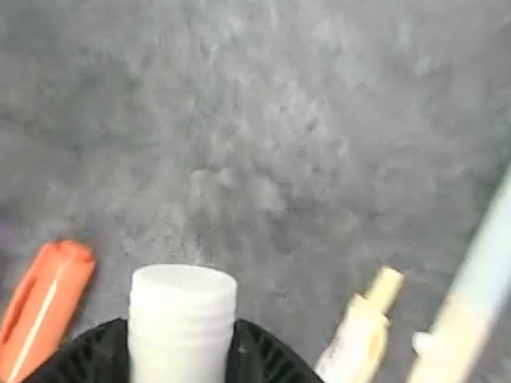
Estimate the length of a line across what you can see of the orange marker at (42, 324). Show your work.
Physical size ~ 1.6 cm
Opposite edges: (6, 308), (63, 334)
Size in the image = sqrt((63 - 6)**2 + (334 - 308)**2) = 63 px
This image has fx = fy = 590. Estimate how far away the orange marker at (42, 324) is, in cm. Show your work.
Depth = focal length * physical size / size in the image = 590 * 1.6 / 63 = 15.0 cm
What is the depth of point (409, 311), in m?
0.162
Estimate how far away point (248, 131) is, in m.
0.153
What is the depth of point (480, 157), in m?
0.154
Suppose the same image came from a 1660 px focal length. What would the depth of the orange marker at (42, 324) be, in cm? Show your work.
Depth = focal length * physical size / size in the image = 1660 * 1.6 / 63 = 42.2 cm
